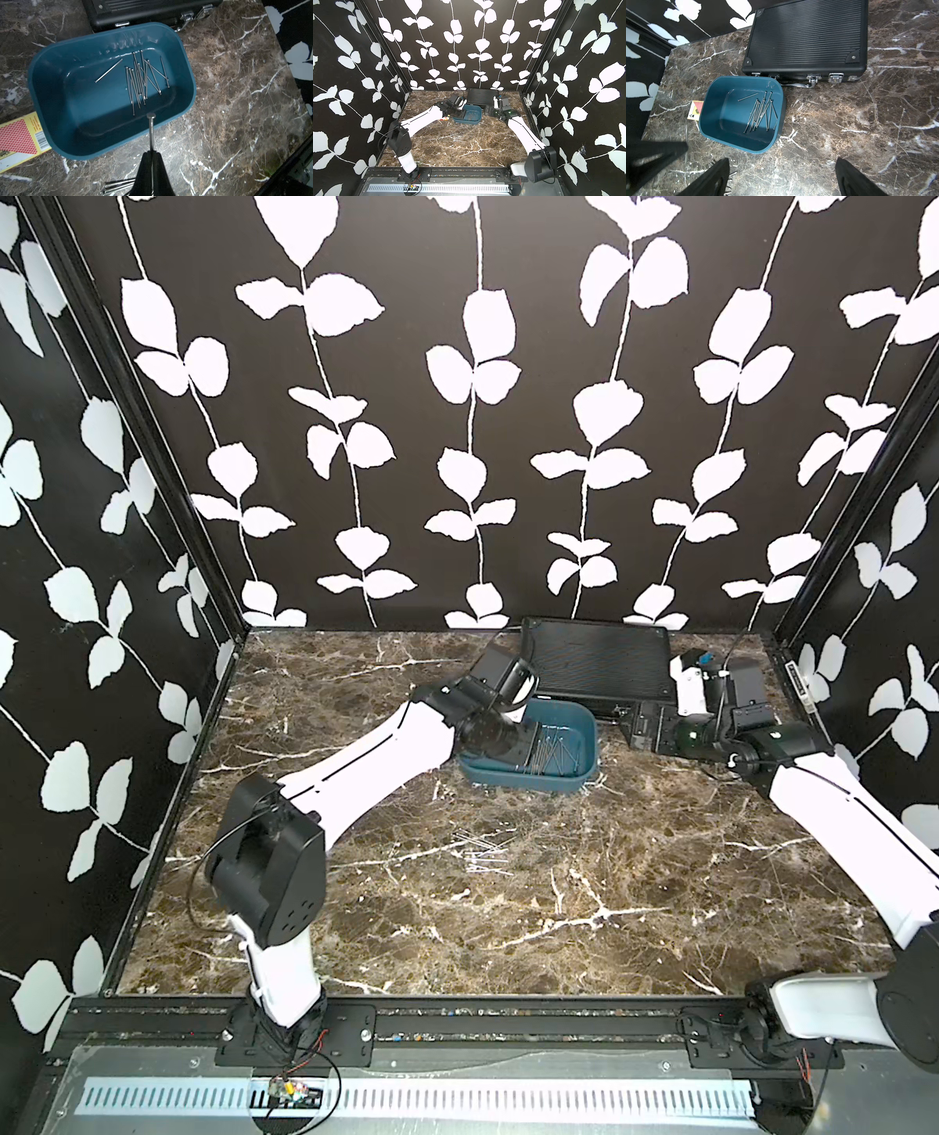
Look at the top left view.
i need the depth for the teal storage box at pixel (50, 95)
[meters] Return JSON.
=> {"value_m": 0.183}
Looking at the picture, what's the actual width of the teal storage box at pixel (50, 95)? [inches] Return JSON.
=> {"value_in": 6.6}
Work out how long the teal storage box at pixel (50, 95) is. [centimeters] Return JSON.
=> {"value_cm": 24.9}
